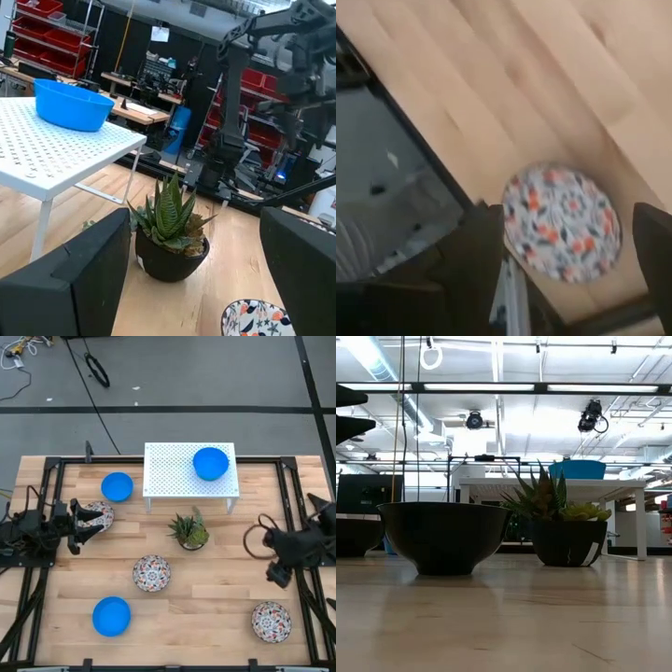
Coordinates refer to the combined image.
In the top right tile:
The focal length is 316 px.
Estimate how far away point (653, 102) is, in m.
0.281
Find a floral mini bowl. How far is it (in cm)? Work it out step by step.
Position in the image: (561, 221)
Edges: (559, 165), (566, 282)
Size in the image = √((566 - 559)² + (282 - 165)²) = 117 px
True size ≈ 11.5 cm
Distance from the camera = focal length × true size / size in the image = 316 × 11.5 / 117 = 31.1 cm
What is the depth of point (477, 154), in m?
0.379
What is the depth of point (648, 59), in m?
0.272
